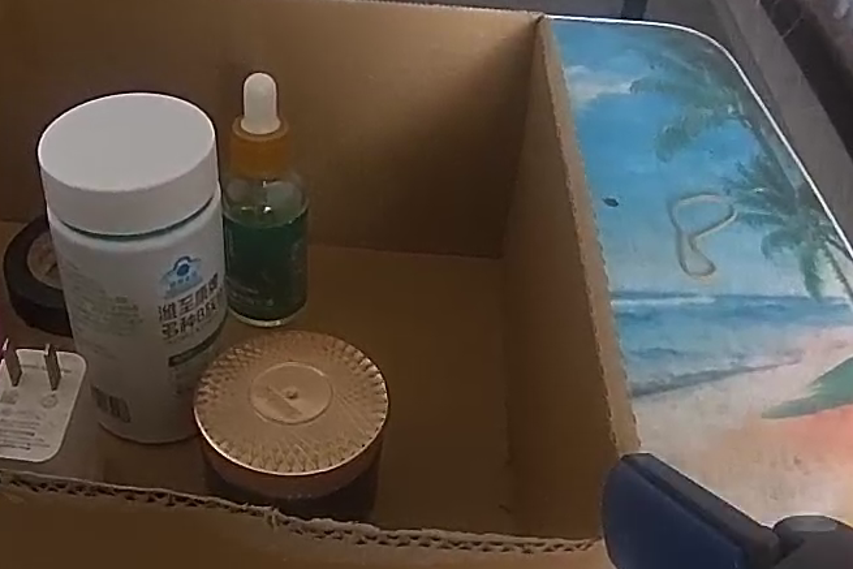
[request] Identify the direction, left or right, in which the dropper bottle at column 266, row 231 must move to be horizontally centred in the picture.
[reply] right
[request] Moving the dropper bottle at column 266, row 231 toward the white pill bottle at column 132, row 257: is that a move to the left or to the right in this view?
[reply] left
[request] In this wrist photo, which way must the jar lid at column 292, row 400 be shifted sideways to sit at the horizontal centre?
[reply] right
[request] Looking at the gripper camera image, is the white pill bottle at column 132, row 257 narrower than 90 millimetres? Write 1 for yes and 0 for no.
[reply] 1
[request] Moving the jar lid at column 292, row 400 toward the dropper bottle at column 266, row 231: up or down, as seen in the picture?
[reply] up
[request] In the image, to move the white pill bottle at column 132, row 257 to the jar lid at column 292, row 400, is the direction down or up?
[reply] down
